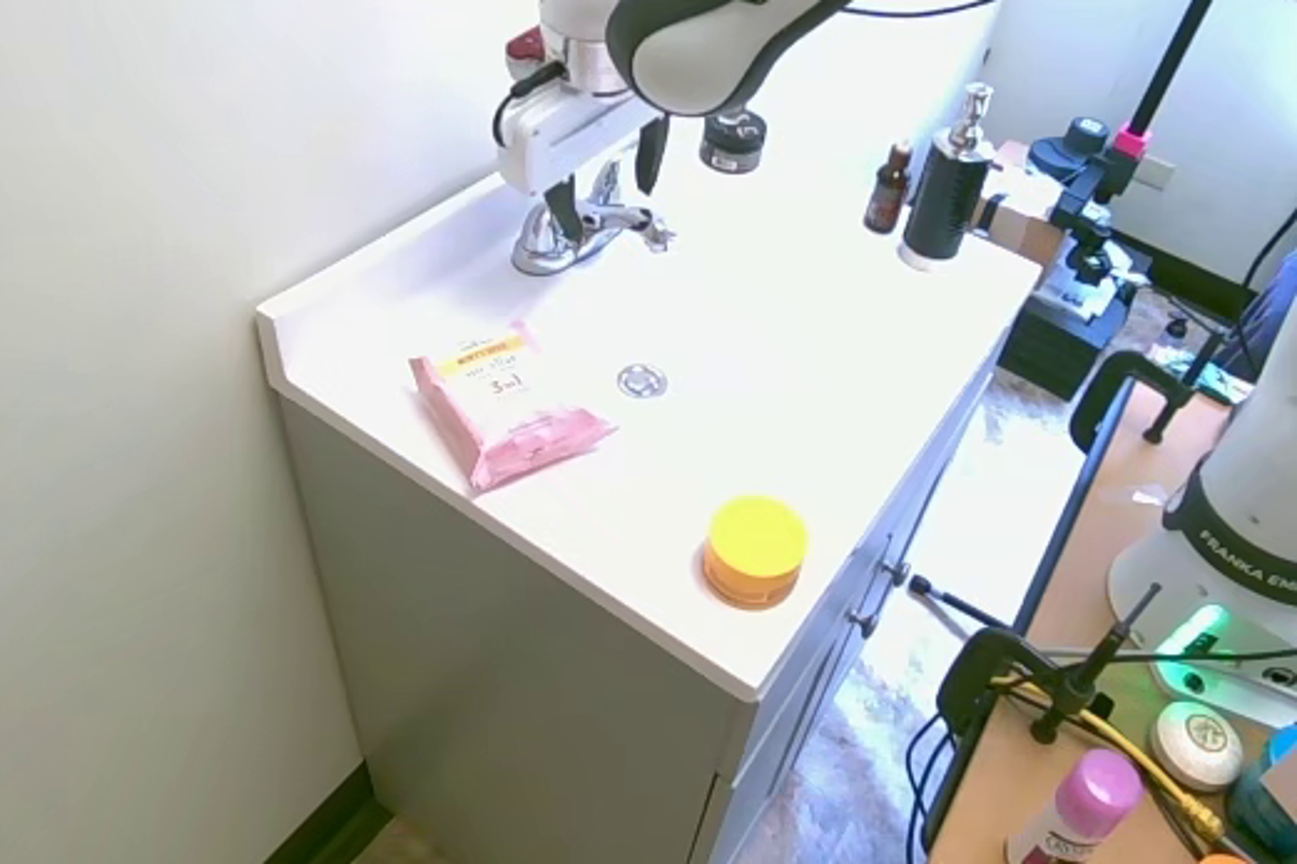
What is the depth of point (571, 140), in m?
0.768
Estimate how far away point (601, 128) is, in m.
0.785
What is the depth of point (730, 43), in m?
0.580
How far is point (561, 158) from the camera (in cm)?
77.2
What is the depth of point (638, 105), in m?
0.803
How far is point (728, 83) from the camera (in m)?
0.599
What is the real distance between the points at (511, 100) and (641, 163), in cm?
19.7
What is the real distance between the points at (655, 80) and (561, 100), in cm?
15.4
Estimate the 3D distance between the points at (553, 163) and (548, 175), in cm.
1.1
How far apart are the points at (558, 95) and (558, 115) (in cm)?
1.4
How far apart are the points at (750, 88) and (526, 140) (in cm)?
20.1
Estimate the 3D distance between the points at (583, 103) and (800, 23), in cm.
23.3
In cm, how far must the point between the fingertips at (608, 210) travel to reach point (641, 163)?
5.2
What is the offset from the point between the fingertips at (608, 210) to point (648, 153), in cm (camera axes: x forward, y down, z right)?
-3.1, -4.6, 3.8
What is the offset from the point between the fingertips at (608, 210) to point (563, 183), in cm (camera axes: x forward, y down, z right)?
-9.5, -0.8, -2.8
